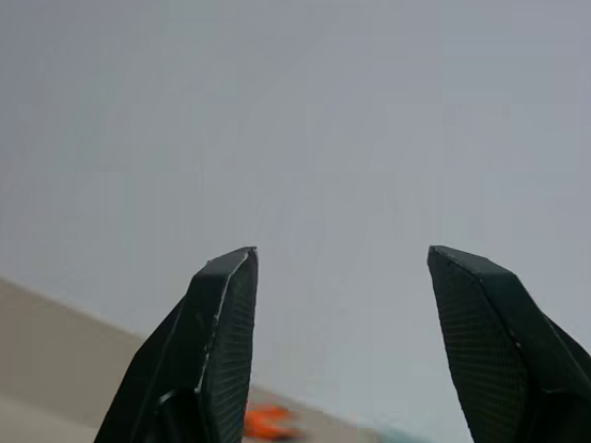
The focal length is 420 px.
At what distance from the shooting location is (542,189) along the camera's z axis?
0.75 m

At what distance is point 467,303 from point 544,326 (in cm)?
1.6

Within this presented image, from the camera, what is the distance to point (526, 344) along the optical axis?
2.42 inches

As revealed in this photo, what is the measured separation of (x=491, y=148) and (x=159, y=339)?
0.77 metres

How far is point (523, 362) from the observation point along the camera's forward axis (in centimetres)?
6.0

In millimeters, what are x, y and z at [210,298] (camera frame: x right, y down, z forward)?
(-14, 13, 72)

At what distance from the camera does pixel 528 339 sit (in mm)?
62

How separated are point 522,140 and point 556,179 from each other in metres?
0.10

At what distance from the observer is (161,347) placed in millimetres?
66

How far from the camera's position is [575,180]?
75.1 cm

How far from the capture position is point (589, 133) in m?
0.74

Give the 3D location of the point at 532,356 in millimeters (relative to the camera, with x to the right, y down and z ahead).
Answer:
(35, 20, 60)

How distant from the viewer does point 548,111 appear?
2.395ft

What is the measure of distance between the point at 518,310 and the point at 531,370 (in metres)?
0.01

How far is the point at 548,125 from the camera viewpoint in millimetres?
733

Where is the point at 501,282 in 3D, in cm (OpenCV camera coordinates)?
(3.6, 1.1, 7.2)
